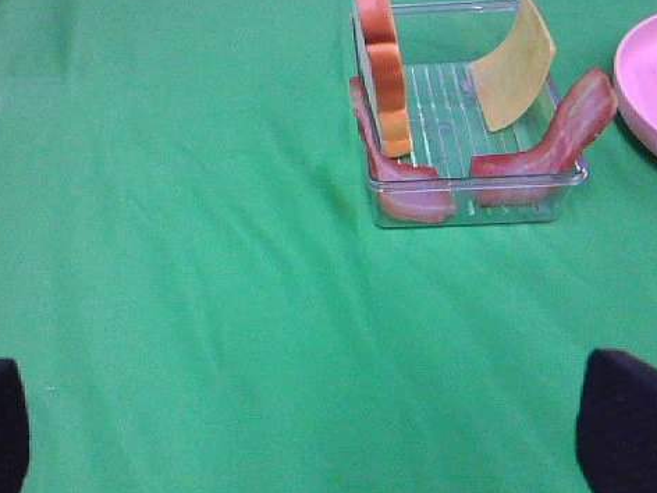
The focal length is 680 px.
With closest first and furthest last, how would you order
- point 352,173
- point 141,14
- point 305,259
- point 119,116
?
1. point 305,259
2. point 352,173
3. point 119,116
4. point 141,14

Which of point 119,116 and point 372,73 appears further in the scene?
point 119,116

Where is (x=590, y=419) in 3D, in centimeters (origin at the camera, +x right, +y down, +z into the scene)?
(4.4, 2.9, 12.0)

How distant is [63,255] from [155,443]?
15.2 centimetres

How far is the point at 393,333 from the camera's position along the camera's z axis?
0.412 m

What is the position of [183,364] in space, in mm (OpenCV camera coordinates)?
(-85, 69, 402)

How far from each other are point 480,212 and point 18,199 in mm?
322

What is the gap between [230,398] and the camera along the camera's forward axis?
0.388 metres

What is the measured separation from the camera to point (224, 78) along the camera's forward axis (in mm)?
561

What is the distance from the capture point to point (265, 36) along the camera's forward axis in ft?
1.950

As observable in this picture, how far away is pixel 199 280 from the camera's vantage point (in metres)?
0.438

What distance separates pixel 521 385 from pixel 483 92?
0.244 meters

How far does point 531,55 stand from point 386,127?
135 mm

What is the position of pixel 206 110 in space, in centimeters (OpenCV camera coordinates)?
(-9.6, -10.7, 53.7)

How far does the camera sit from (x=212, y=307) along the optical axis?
1.395 ft

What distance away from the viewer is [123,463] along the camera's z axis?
36.7 cm

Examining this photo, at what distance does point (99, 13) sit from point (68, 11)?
0.030 meters

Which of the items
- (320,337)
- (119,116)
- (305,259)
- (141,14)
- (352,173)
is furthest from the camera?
(141,14)

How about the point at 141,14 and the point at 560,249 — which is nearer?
the point at 560,249

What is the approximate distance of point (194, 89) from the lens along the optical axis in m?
0.553

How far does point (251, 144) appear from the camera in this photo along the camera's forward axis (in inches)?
20.18

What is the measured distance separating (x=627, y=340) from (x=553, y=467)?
0.093 m

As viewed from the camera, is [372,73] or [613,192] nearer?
[372,73]
